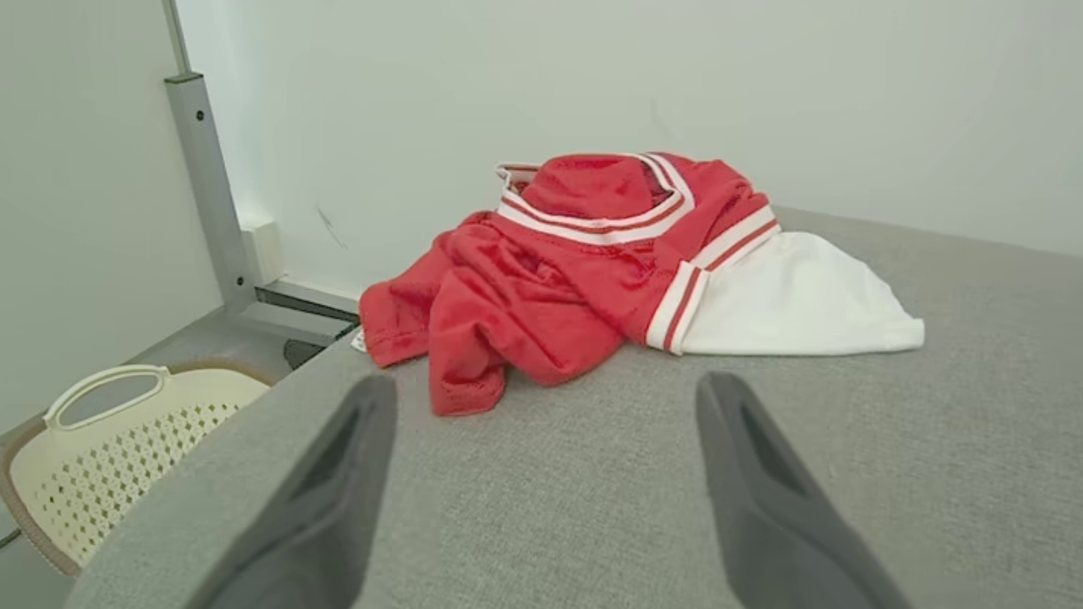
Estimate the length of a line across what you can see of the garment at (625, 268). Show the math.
True span ≈ 25.2 cm
Opposite edges: (361, 307), (818, 240)
Span in pixels = sqrt((818 - 361)^2 + (307 - 240)^2) = 462 px
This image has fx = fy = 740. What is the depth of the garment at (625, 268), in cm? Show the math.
Depth = focal length * true span / span in pixels = 740 * 25.2 / 462 = 40.4 cm
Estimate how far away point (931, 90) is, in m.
0.618
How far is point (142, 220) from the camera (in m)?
0.840
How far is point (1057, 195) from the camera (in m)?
0.608
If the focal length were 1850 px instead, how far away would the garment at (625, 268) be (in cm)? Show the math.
Depth = focal length * true span / span in pixels = 1850 * 25.2 / 462 = 100.9 cm
